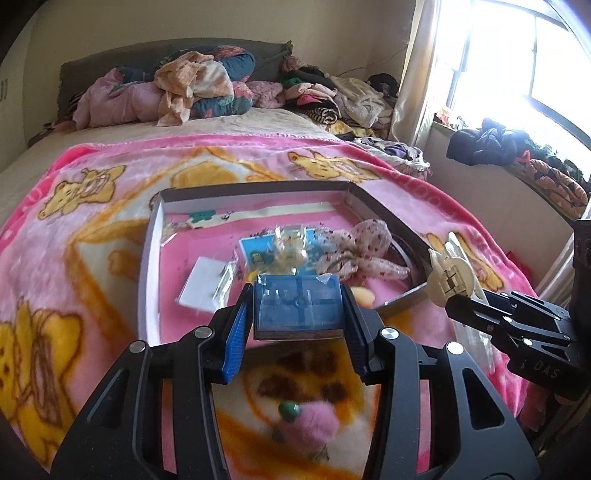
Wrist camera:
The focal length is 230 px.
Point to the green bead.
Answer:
<288, 410>
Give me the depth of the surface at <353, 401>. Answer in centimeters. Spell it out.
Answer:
fourteen centimetres
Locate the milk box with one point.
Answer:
milk box not visible
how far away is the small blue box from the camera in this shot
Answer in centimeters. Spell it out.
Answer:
ten centimetres
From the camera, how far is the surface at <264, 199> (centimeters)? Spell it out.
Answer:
thirty-three centimetres
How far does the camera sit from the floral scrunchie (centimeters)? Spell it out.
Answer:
twenty-four centimetres
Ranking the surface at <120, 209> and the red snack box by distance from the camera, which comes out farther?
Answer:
no red snack box visible
